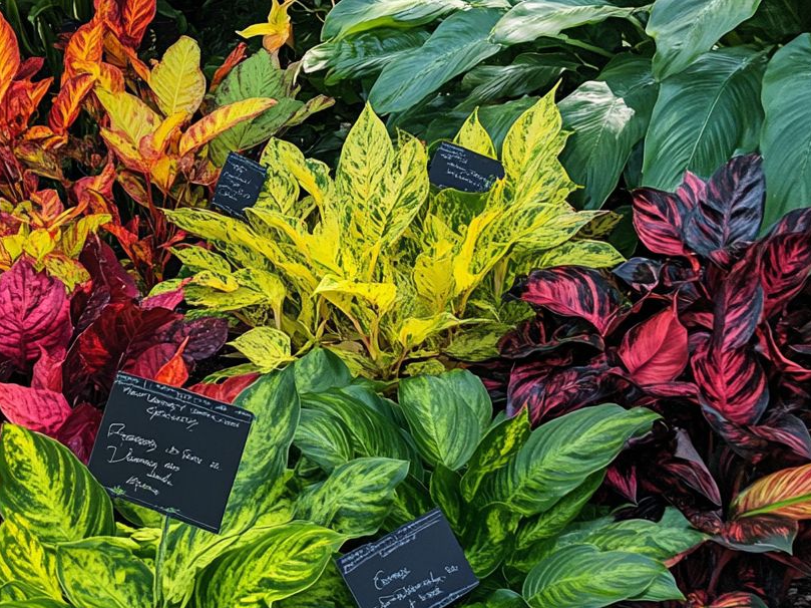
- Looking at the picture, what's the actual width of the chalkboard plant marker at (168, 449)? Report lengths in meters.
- 0.122 m.
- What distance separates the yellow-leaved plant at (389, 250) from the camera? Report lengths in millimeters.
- 1637 mm.
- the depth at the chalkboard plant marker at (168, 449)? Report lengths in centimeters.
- 110.6 cm.
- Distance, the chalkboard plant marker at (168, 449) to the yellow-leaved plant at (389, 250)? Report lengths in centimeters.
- 61.5 cm.
